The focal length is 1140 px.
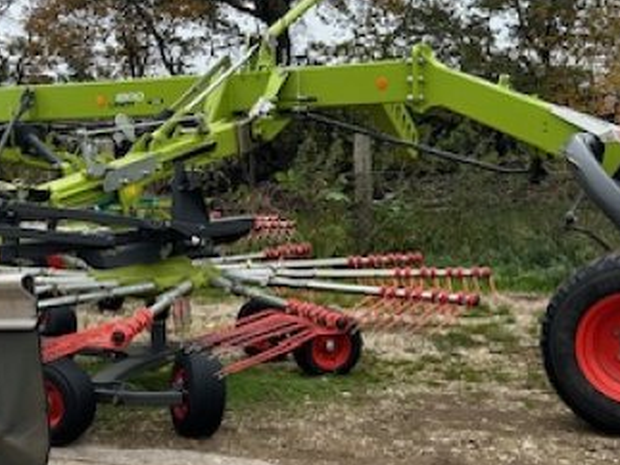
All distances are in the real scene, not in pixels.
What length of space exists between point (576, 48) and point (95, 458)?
18977 mm

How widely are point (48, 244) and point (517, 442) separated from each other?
251cm

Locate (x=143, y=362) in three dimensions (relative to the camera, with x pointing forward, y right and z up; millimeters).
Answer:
(5453, -810, -628)

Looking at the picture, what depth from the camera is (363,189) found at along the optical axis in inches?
426

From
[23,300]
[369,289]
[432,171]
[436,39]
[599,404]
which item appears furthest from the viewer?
[436,39]

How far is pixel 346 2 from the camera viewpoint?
22.6m

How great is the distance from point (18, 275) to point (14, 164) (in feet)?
17.5

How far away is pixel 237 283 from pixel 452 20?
16.8 metres

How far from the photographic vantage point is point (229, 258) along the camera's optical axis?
7.24 metres

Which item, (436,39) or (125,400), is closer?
(125,400)

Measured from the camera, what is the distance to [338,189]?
11.1 m

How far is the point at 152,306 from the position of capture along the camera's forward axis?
575 centimetres

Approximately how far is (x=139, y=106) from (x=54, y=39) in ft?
55.8

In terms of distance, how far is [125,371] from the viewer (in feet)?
17.3

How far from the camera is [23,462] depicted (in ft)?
10.8

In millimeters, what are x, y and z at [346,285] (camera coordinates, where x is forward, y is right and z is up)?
(6097, 190, -282)

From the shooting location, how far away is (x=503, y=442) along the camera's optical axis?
486cm

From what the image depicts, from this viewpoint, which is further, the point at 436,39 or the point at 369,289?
the point at 436,39

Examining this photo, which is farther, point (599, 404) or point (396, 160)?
point (396, 160)

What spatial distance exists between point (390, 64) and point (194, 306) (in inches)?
144

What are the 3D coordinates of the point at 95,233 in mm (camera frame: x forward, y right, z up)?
(5790, -1108, -5)

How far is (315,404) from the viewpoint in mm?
5665

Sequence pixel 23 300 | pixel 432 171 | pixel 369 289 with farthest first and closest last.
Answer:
1. pixel 432 171
2. pixel 369 289
3. pixel 23 300
